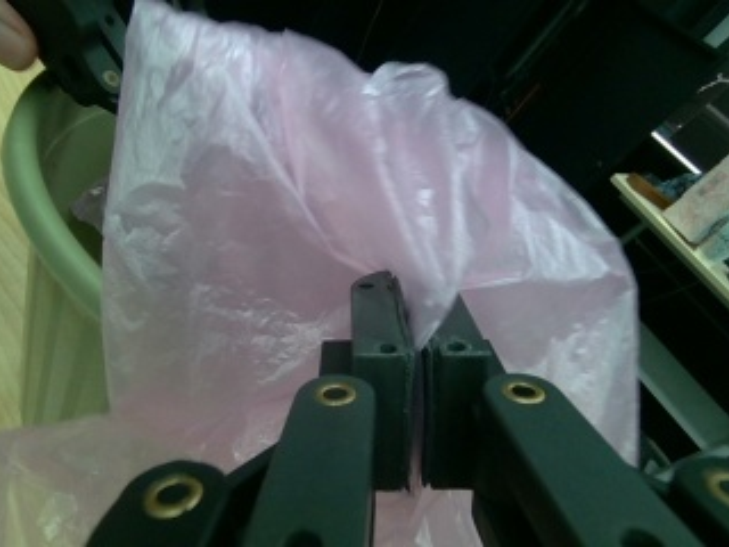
### the depth at the surface at (12,49) (inches)?
Somewhere near 5.9 inches.

### Estimate the camera's range to the surface at (199,197). [inches]
That's 5.4 inches.

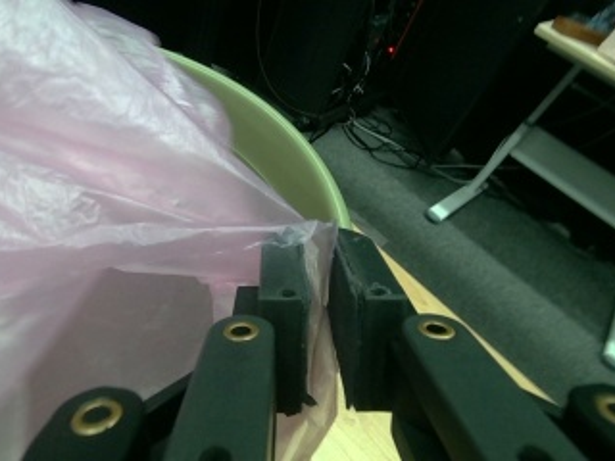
### the depth at the surface at (245,75) (inches)?
Somewhere near 63.9 inches.

### Estimate the camera's range to the surface at (485,325). [inches]
That's 55.0 inches.

